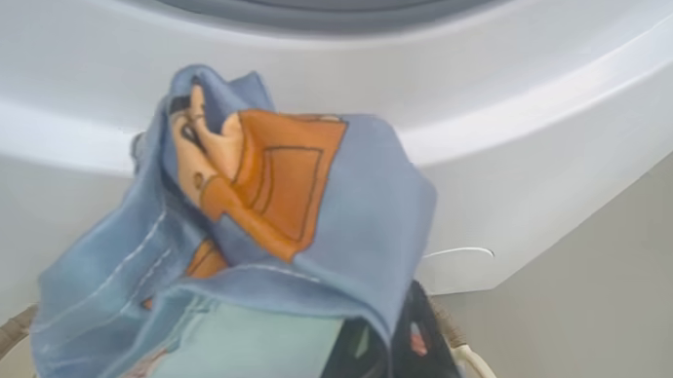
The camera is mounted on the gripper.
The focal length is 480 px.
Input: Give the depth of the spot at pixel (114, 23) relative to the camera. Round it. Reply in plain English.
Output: The estimated depth of the spot at pixel (114, 23) from the camera is 17 cm.
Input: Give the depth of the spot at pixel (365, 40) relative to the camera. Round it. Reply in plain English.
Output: The estimated depth of the spot at pixel (365, 40) from the camera is 20 cm.
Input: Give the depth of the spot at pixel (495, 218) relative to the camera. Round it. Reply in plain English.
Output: The estimated depth of the spot at pixel (495, 218) from the camera is 32 cm.
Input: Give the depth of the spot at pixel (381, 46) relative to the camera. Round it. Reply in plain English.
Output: The estimated depth of the spot at pixel (381, 46) from the camera is 20 cm.
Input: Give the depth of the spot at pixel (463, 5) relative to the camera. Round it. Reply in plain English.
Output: The estimated depth of the spot at pixel (463, 5) from the camera is 19 cm.
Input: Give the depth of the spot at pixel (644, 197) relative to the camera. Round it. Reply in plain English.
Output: The estimated depth of the spot at pixel (644, 197) from the camera is 66 cm.
